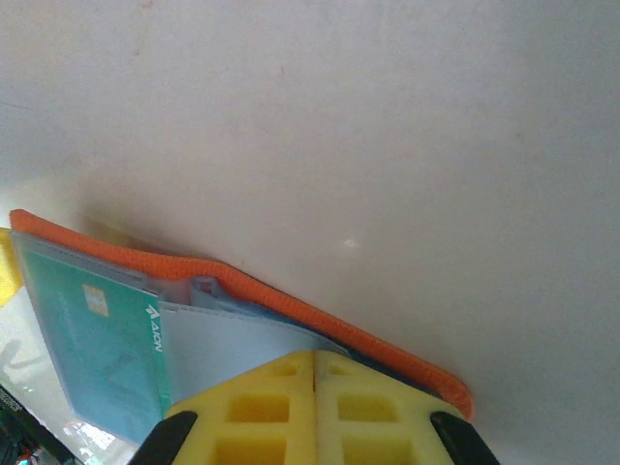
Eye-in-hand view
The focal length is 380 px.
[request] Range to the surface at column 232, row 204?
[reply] 9.5 cm.
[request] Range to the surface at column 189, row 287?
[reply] 10.4 cm.
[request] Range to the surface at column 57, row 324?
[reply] 12.9 cm.
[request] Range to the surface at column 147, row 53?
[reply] 9.0 cm.
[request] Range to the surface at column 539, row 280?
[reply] 6.3 cm.
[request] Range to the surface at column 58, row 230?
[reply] 11.6 cm.
